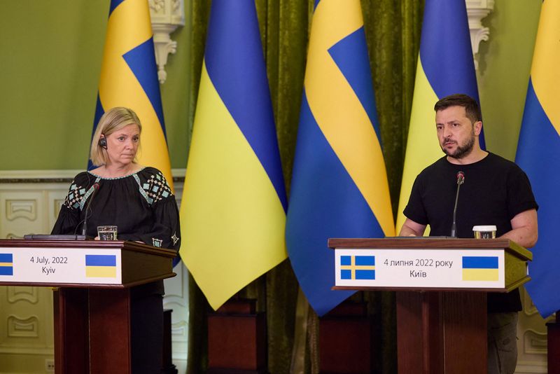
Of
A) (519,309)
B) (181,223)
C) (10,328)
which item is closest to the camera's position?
(519,309)

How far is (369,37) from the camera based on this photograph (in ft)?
28.1

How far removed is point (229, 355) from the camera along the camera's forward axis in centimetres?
809

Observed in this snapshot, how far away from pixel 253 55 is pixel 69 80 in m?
1.90

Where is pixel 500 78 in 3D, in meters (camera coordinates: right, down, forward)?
(1.24, -0.61, 8.37)

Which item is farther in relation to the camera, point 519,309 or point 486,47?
point 486,47

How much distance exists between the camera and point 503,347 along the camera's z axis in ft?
16.4

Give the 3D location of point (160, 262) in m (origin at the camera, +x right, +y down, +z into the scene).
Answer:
(-0.43, 0.27, 5.39)

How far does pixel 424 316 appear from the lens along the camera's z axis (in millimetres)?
4359

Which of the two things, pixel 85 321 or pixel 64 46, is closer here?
pixel 85 321

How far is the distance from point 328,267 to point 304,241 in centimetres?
18

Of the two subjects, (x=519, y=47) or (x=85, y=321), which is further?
(x=519, y=47)

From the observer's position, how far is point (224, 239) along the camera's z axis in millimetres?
7590

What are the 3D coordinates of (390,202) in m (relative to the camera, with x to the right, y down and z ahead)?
(0.60, 0.09, 8.03)

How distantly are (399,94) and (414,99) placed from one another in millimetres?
847

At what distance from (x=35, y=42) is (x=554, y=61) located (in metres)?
3.62

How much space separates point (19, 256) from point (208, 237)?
2893 mm

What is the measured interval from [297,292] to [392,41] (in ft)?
5.08

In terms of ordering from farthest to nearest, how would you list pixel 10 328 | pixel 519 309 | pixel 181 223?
pixel 10 328
pixel 181 223
pixel 519 309

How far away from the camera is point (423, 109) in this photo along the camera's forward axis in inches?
294

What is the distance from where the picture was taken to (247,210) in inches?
299

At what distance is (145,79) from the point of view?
26.2ft

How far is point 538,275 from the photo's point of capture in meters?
7.04
